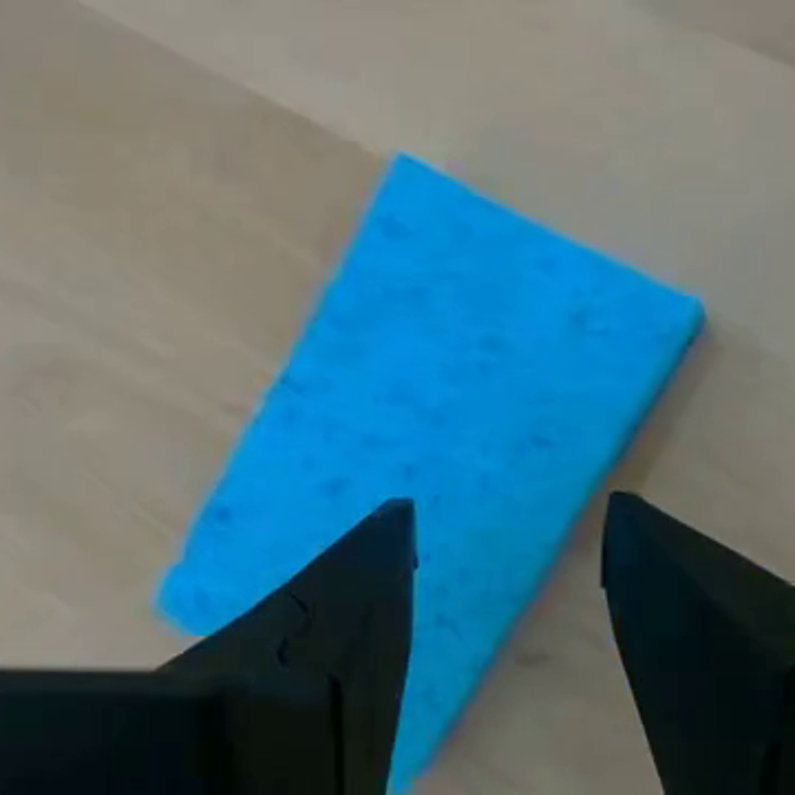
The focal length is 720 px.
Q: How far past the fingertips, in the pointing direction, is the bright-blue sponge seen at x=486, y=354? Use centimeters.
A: 2.4
